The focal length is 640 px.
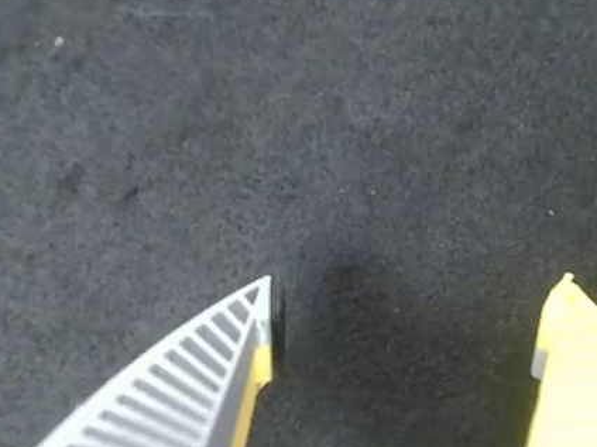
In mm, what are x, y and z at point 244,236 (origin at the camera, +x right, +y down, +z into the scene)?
(-12, 3, 140)

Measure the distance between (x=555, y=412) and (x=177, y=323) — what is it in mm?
81

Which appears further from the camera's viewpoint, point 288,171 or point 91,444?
point 288,171

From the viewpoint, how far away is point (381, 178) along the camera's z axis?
13.8 centimetres

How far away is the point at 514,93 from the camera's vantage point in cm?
13.6

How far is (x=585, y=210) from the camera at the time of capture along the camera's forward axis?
13.7 cm

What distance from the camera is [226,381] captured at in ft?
0.32

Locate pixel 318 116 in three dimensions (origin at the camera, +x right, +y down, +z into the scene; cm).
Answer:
(0.4, -2.3, 13.8)

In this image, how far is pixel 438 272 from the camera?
139 millimetres

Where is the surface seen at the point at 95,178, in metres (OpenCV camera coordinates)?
(-0.044, -0.010, 0.140)

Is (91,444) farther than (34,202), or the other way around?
(34,202)

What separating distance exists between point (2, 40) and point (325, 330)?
9.4 centimetres

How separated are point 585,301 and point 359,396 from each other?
53mm

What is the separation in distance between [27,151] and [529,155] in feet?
0.36

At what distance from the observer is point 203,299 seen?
0.463 ft

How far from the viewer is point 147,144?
0.14 meters

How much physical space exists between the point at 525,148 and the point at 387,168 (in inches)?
1.18

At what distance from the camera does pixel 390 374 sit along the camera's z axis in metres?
0.14

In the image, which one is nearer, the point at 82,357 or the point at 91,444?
the point at 91,444

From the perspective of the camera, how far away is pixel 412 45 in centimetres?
13.6
